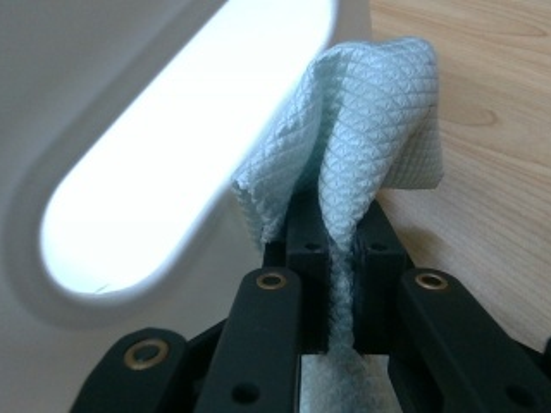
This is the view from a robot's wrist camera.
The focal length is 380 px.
1. Estimate how far from the lens point (x=371, y=145) is. Use cm. Round it. Say it as you would aloud.
Nine centimetres
2. So how much further back is point (x=453, y=59) than point (x=420, y=191), then in cm? Round it. Say it as you would aloud.
Four centimetres
3. Depth to the pale blue wiping cloth @ (x=359, y=129), please. Use cm. Round it. Say it as you would aloud.
Nine centimetres
4. What's the z-distance of point (x=383, y=253) from the camera in cm? Round it. Say it as you would aloud.
Eight centimetres
